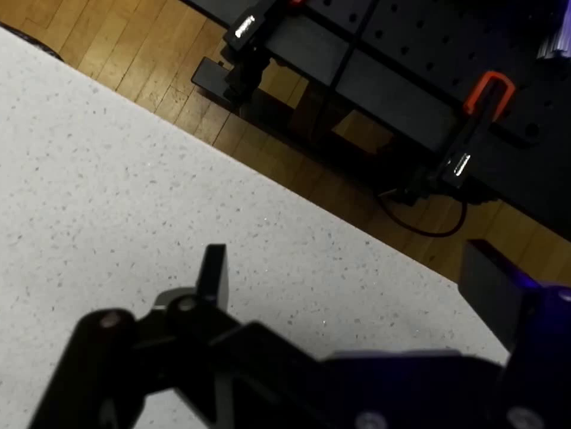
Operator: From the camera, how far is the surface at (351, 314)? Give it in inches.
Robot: 11.8 inches
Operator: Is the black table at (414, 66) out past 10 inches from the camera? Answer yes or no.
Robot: yes
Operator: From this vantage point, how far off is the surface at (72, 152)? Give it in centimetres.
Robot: 28.1 centimetres
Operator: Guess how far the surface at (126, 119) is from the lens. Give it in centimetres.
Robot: 28.4 centimetres
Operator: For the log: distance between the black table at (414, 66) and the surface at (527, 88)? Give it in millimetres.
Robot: 92 millimetres
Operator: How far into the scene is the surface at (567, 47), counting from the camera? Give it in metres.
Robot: 0.341 metres
